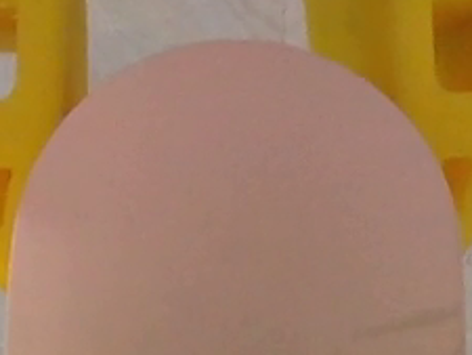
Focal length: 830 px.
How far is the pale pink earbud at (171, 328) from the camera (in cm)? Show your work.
Real size ≈ 3.9 cm
Endpoints: (9, 328), (462, 328)
Size in the image = 462 − 9 = 453 px
Depth = focal length × real size / size in the image = 830 × 3.9 / 453 = 7.1 cm
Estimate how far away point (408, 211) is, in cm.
7.1
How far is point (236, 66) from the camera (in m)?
0.073
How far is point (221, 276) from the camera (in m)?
0.069
